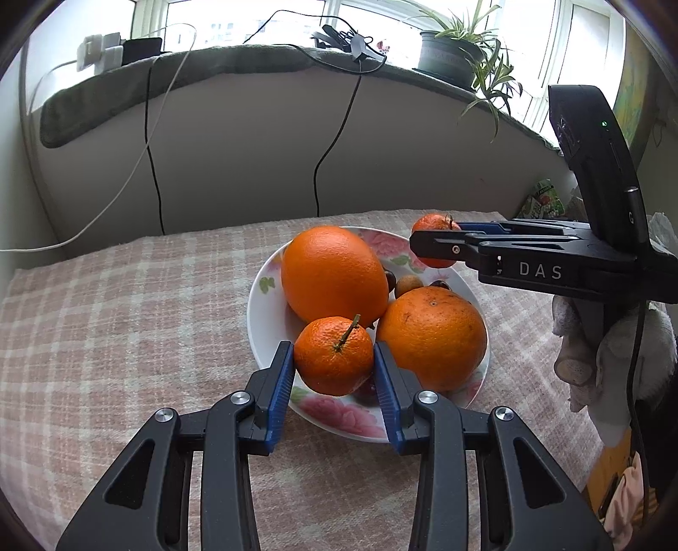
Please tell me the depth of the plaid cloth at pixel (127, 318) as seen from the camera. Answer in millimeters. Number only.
164
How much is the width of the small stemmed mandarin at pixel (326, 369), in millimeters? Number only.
34
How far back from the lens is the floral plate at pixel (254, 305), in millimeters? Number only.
161
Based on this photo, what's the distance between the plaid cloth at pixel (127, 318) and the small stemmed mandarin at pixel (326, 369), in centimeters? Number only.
18
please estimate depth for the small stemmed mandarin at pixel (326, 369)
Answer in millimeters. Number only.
102
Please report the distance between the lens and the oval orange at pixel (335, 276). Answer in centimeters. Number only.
15
